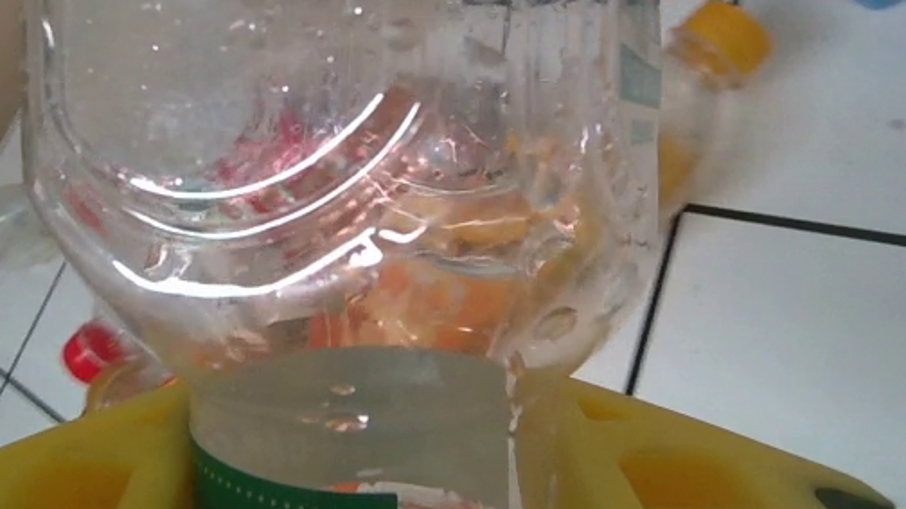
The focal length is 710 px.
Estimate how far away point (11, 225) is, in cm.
47.6
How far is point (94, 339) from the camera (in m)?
0.38
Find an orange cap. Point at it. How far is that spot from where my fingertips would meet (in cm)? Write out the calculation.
Where the fingertips would meet: at (375, 417), depth ≈ 9.3 cm
Orange cap: at (728, 44), depth ≈ 24.7 cm
Ahead = object depth - fingertip depth = 24.7 - 9.3 = 15.4 cm
Right of the fingertips ≈ 12.8 cm
Down from the fingertips ≈ -7.3 cm
Total distance = √(ahead² + right² + down²) = √(15.4² + 12.8² + (-7.3)²) = 21.3 cm
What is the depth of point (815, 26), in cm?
27.2
